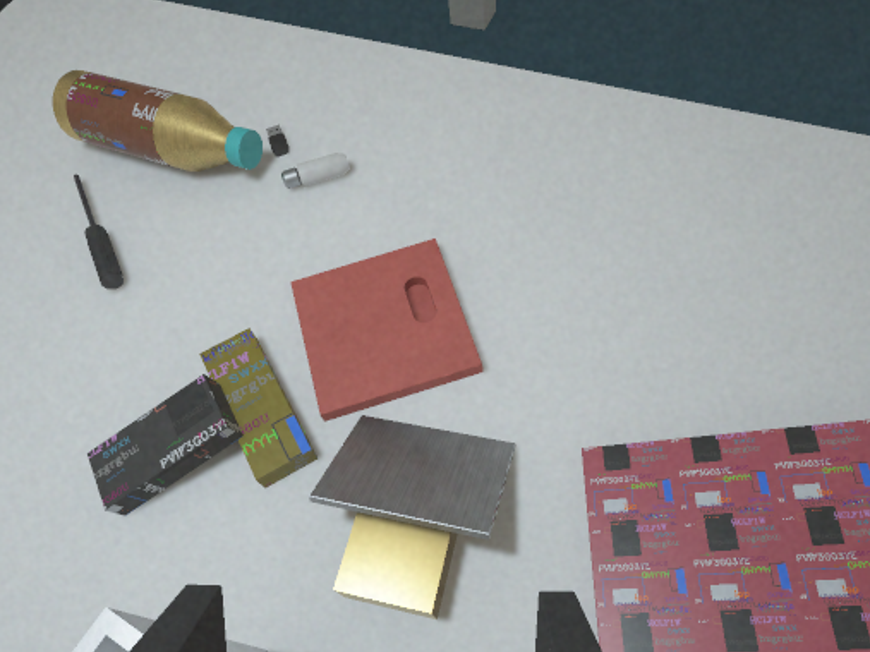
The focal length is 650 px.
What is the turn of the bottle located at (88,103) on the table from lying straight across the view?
24°
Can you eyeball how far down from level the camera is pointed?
57°
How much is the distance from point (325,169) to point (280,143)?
6.1 cm
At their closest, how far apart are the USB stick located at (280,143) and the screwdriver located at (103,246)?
14.7 cm
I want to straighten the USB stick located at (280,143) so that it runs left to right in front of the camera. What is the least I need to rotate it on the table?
70°
